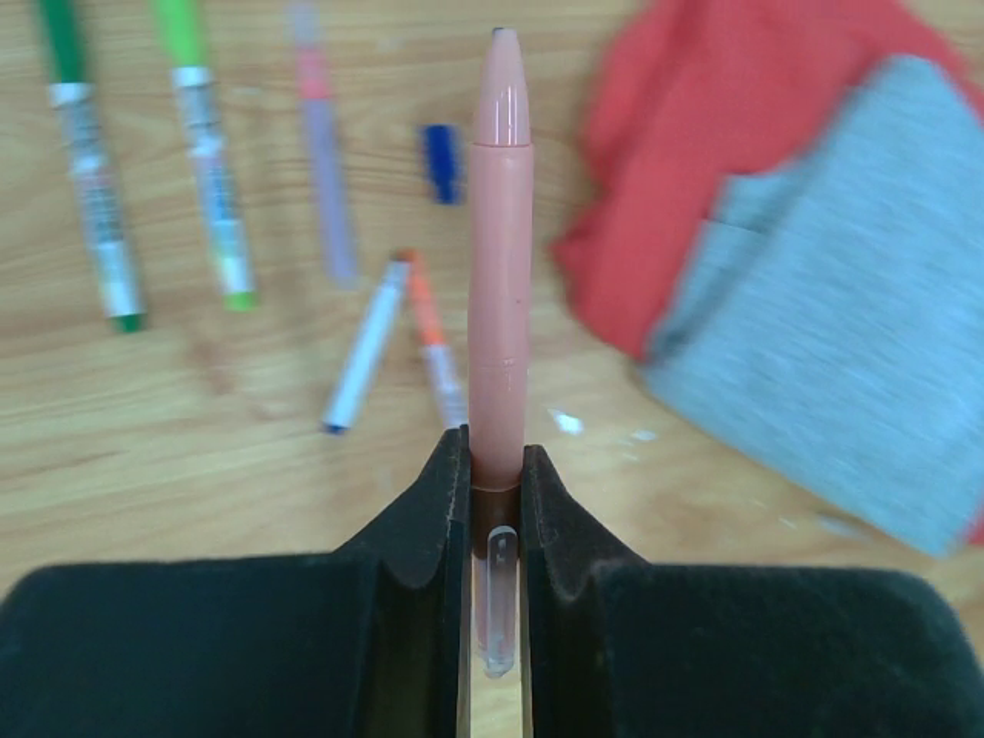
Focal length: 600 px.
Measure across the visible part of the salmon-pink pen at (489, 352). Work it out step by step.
Real size: about 1.1 cm
Opposite edges: (469, 352), (527, 353)
Apparent size = sqrt((527 - 469)^2 + (353 - 352)^2) = 58 px
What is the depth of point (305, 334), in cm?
27.0
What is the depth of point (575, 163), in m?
0.285
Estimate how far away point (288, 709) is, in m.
0.034
